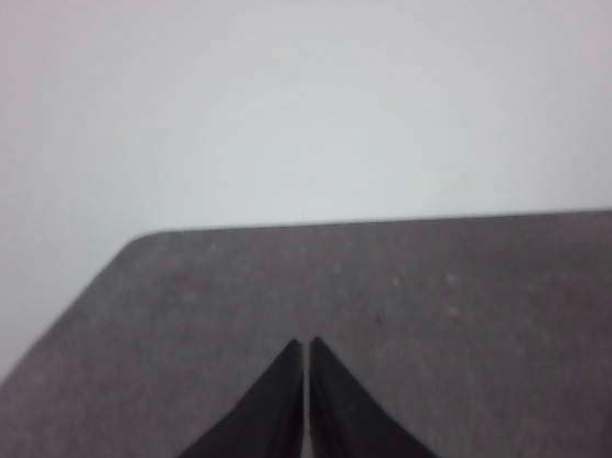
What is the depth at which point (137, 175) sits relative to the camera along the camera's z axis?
72.1 centimetres

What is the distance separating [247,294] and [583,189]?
0.518 m

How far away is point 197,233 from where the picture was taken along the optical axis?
74.6cm

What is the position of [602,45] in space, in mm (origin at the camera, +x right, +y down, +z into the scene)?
(390, -242, 663)

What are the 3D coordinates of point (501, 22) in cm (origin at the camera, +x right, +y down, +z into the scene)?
(25.2, -26.7, 65.2)

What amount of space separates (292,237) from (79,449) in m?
0.406

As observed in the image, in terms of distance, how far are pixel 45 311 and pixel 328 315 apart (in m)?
0.520

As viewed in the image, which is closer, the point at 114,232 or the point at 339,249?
the point at 339,249

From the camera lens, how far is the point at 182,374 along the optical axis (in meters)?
0.438

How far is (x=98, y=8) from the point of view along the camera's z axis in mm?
645

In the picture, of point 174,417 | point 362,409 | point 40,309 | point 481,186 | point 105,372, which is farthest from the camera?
point 40,309

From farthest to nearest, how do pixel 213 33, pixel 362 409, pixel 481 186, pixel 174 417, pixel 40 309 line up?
pixel 40 309
pixel 481 186
pixel 213 33
pixel 174 417
pixel 362 409

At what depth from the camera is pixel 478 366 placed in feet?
1.405

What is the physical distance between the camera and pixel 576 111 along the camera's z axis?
0.693 meters

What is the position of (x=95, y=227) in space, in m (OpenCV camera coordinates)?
(-0.313, -0.002, 0.747)

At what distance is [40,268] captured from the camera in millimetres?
770

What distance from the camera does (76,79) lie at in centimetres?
67.5

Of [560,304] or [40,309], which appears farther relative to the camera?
[40,309]

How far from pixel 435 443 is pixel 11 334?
728 mm

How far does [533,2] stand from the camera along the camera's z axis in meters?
0.644

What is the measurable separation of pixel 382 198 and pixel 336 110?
0.145 metres

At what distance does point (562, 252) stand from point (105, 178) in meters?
0.621

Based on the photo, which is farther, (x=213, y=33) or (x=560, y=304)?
(x=213, y=33)
